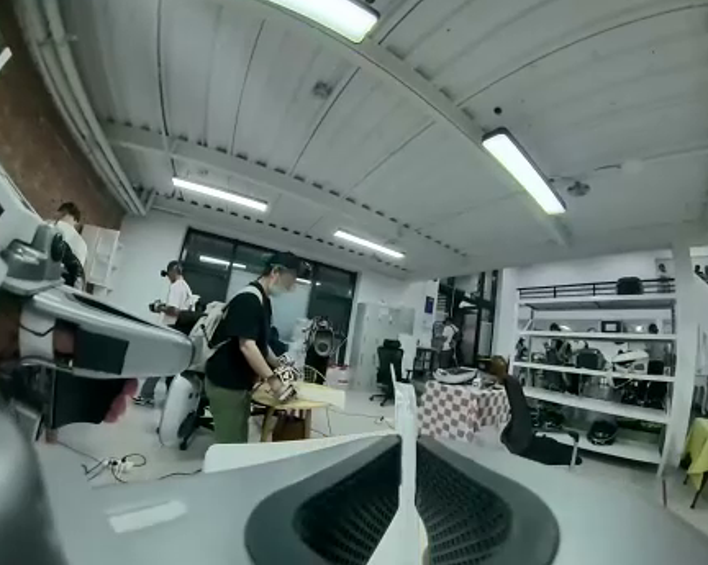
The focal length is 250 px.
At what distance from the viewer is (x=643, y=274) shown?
336.3cm

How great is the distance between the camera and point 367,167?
107.89 inches

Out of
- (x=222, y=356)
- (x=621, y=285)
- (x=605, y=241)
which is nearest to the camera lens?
(x=222, y=356)

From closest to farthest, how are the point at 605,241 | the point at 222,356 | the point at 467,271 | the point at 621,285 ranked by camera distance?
1. the point at 222,356
2. the point at 621,285
3. the point at 605,241
4. the point at 467,271

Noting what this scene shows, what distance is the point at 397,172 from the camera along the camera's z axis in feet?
8.85

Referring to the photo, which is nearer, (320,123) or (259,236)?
(320,123)

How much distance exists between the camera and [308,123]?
2.24 metres

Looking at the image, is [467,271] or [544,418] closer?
[544,418]

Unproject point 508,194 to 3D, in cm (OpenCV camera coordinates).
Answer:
(171.9, -109.2, 247.8)

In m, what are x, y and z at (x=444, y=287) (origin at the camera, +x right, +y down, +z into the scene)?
(2.164, 0.081, 5.702)

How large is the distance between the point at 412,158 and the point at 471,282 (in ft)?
14.81

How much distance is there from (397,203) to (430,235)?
3.234 ft

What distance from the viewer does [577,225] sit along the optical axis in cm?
247.9

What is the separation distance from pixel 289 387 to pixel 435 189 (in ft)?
8.61

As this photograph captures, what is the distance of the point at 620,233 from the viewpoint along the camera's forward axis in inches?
87.34

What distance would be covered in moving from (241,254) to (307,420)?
431.3 cm

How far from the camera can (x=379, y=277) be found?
553.4 cm

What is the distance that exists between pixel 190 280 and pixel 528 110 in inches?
216.65

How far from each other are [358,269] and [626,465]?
5577mm

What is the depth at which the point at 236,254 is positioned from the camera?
4965mm

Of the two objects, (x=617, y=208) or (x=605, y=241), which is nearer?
(x=617, y=208)

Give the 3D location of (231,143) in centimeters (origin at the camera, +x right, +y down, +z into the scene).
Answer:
(-139.8, -155.7, 264.1)

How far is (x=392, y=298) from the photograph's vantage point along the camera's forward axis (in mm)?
5496
